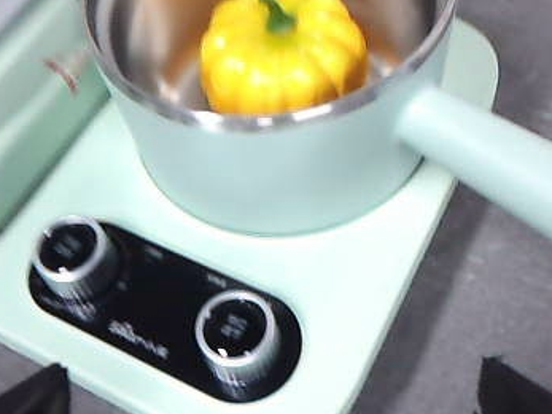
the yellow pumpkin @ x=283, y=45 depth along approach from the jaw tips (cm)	23
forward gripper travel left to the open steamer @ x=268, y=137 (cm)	16
